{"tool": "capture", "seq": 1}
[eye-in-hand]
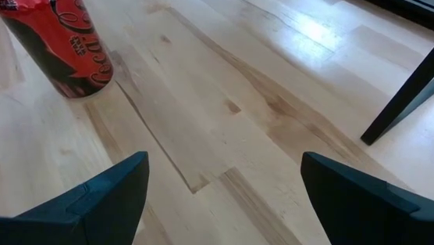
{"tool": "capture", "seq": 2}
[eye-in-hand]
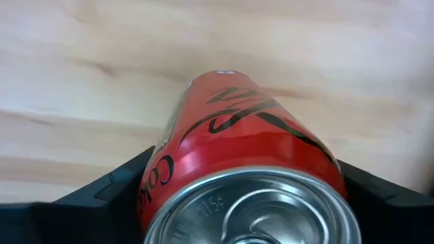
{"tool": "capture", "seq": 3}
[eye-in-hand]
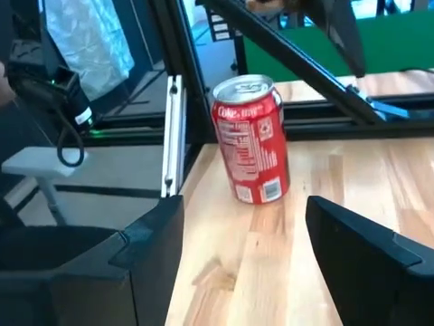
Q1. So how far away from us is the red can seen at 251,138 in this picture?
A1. ~10.0 inches

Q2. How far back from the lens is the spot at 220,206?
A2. ~12.8 inches

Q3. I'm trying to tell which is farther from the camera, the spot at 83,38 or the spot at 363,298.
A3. The spot at 83,38

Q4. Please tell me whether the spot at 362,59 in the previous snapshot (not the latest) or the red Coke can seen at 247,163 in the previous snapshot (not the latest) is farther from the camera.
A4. The spot at 362,59 in the previous snapshot (not the latest)

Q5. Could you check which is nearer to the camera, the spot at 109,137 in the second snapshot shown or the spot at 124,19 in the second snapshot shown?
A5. The spot at 124,19 in the second snapshot shown

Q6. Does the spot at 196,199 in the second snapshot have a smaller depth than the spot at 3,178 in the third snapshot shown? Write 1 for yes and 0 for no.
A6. 1

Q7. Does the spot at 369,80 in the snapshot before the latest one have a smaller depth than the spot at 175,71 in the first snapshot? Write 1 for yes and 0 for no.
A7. 1

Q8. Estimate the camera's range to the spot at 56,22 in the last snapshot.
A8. ~90.4 inches

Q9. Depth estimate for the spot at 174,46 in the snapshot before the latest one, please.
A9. ~6.2 inches

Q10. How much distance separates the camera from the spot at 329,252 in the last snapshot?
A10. ~3.5 inches

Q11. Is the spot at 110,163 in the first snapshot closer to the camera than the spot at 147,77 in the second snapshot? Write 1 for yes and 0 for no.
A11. 0

